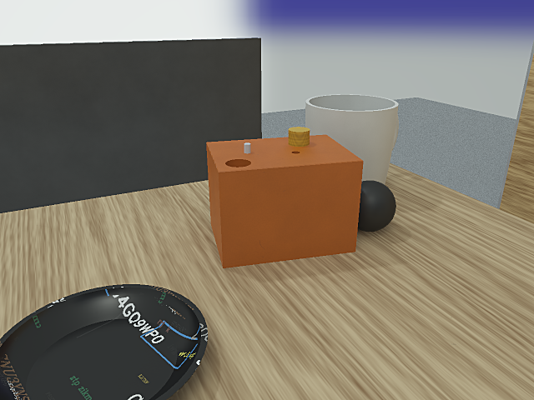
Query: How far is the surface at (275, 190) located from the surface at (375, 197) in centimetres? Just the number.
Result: 9.0
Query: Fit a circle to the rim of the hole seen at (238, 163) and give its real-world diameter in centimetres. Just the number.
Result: 1.8
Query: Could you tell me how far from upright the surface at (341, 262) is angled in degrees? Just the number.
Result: 90
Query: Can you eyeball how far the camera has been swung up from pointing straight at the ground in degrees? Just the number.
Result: 67
